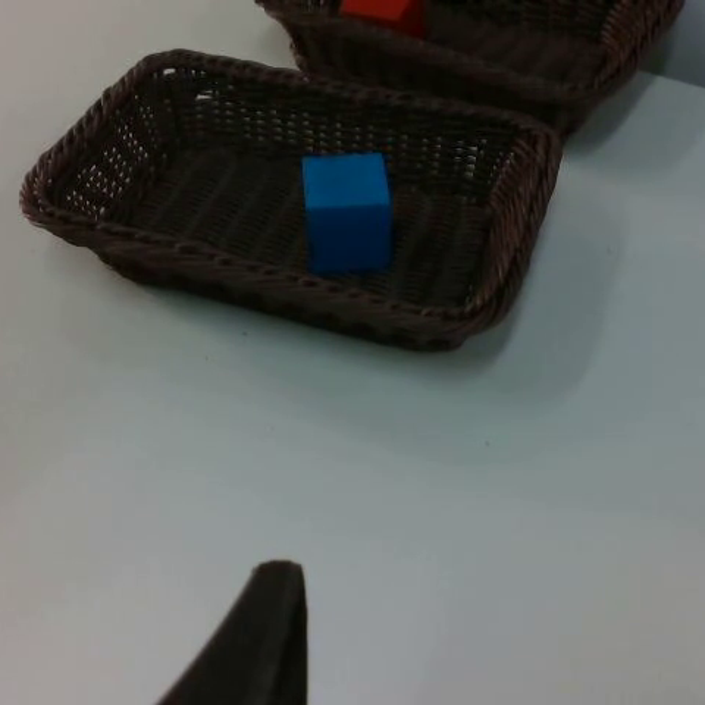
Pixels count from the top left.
Measured from the camera, the blue cube at <348, 201> is fifty-one centimetres away.
The span of the blue cube at <348, 201> along its longest direction is seven centimetres.
The physical width of the blue cube at <348, 201> comes out to five centimetres.
